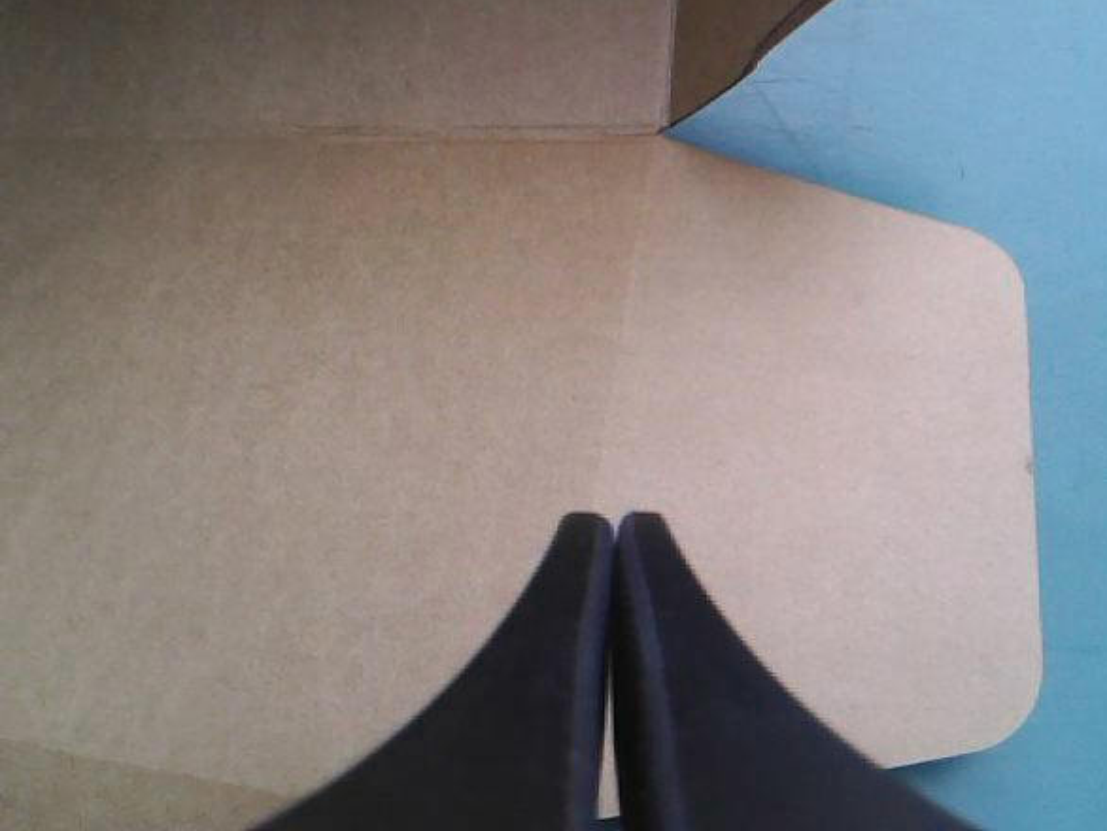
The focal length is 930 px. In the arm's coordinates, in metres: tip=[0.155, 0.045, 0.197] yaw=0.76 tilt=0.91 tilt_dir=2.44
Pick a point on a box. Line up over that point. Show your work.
Box: pixel (380, 342)
Where the gripper would land: (665, 717)
Gap right in the picture ≈ -0.080 m
Gap up in the picture ≈ 0.100 m
Picture right, in the arm's axes = (cos(yaw), sin(yaw)) = (cos(0.76), sin(0.76)) = (0.725, 0.689)
Picture up, in the arm's axes = (-sin(yaw), cos(yaw)) = (-0.689, 0.725)
Move = gap right × picture right + gap up × picture up = -0.080 × (0.725, 0.689) + 0.100 × (-0.689, 0.725) = (-0.127, 0.017) m
Target = tip + move = (0.155, 0.045) + (-0.127, 0.017) = (0.028, 0.062) m
Length of the move = √((-0.127)² + 0.017²) = 0.128 m
Lined up already (within 0.02 m)? 0.128 ≥ 0.02, so no
